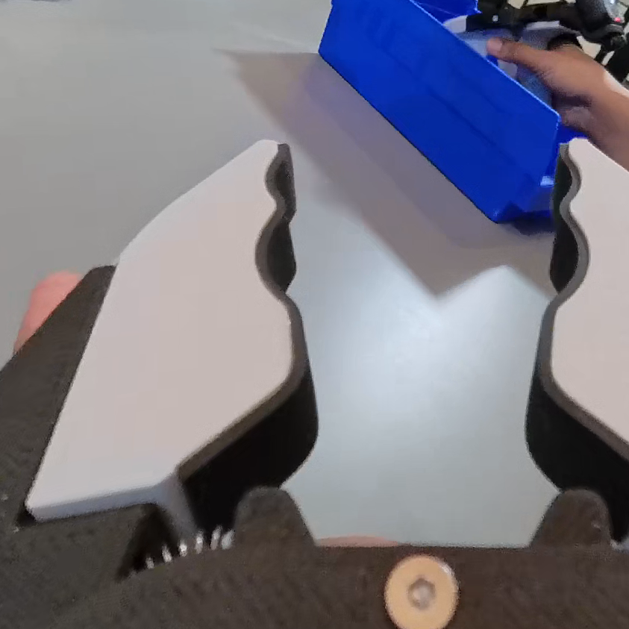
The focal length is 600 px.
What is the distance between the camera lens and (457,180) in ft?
1.524

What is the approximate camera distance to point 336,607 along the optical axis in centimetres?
5.6

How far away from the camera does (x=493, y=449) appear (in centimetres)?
28.0

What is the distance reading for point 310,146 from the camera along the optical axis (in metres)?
0.421

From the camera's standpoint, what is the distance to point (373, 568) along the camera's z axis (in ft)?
0.189

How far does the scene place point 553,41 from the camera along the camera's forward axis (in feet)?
1.597
